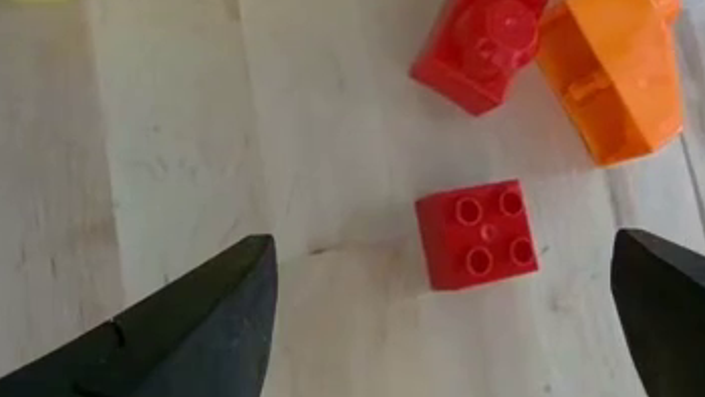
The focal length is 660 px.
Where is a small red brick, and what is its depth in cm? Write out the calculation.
Pixel: (476, 234)
Edges: (424, 246), (528, 224)
Apparent size = √((528 - 424)² + (246 - 224)²) = 106 px
Physical size ≈ 3.5 cm
Depth = focal length · physical size / apparent size = 660 · 3.5 / 106 = 21.8 cm
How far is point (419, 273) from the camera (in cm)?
22.3
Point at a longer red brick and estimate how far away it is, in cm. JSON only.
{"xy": [492, 21], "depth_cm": 21.0}
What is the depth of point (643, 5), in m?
0.241
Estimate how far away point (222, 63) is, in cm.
21.4
